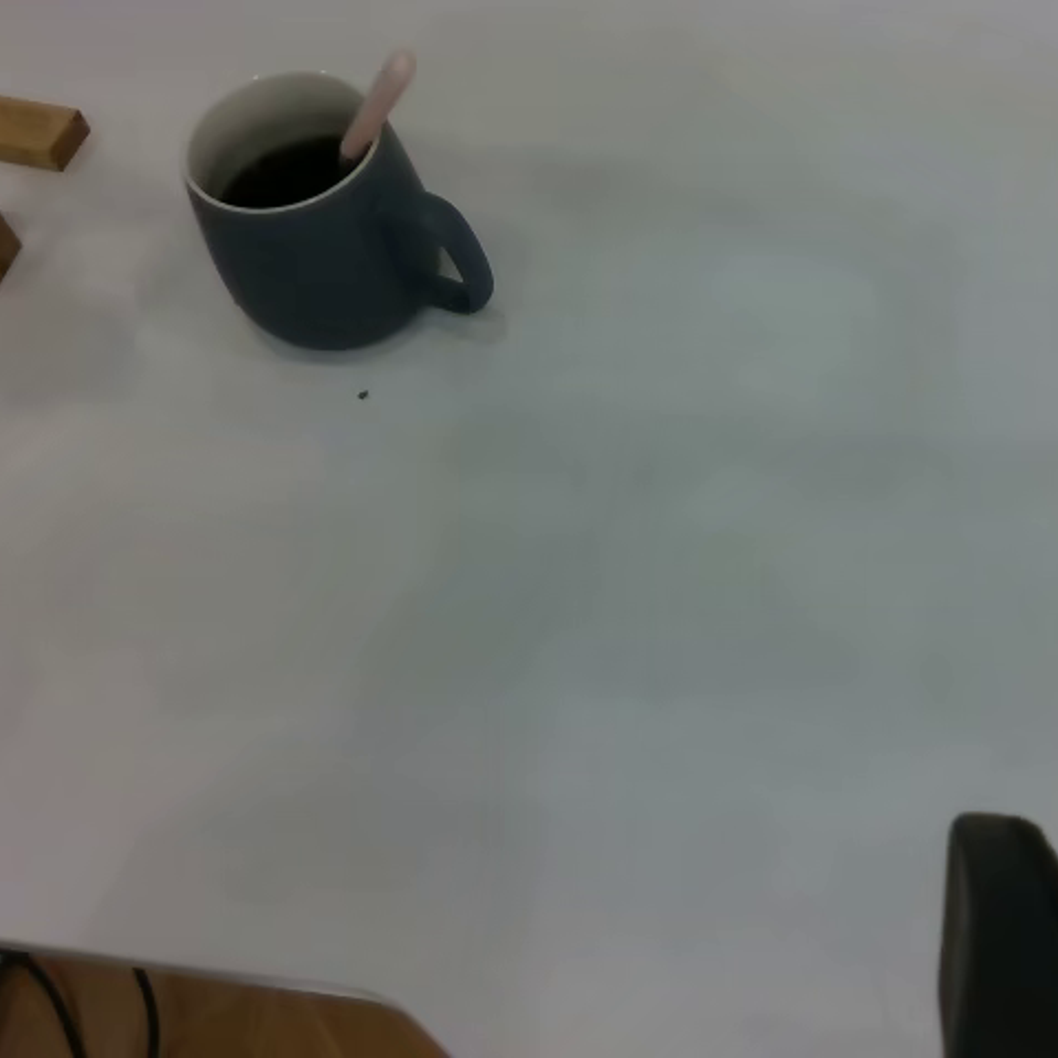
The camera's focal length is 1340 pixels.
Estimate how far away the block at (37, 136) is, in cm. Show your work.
Actual span ~ 2.7 cm
Edges: (33, 164), (43, 105)
Apparent span = sqrt((43 - 33)**2 + (164 - 105)**2) = 60 px
Distance = focal length * actual span / apparent span = 1340 * 2.7 / 60 = 60.3 cm
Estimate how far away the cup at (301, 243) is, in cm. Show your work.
Actual span ~ 8.4 cm
Edges: (234, 298), (407, 158)
Apparent span = sqrt((407 - 234)**2 + (298 - 158)**2) = 223 px
Distance = focal length * actual span / apparent span = 1340 * 8.4 / 223 = 50.5 cm
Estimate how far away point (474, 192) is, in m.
0.56
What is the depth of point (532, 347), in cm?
52.5
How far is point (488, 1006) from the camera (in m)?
0.41
